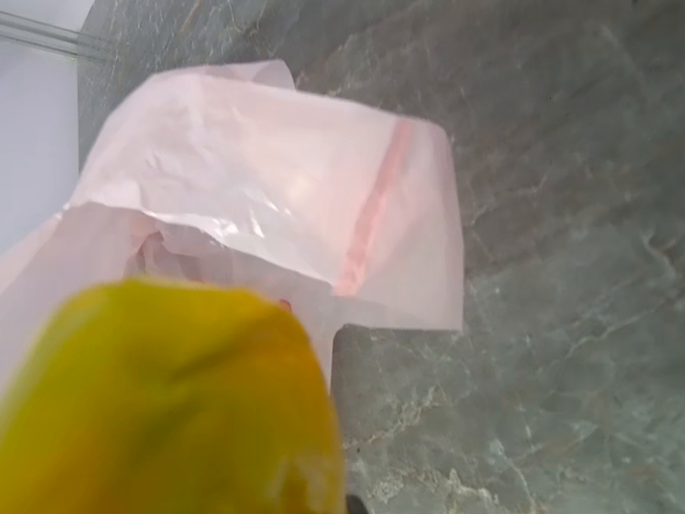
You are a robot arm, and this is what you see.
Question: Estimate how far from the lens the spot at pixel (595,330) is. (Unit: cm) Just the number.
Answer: 17.3

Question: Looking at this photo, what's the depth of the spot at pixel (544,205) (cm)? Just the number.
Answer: 18.5

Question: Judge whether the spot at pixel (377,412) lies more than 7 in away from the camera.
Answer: yes

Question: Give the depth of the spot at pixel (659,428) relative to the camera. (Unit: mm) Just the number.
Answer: 160

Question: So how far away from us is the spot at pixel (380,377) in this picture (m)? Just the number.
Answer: 0.235

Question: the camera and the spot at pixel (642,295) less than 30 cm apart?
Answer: yes

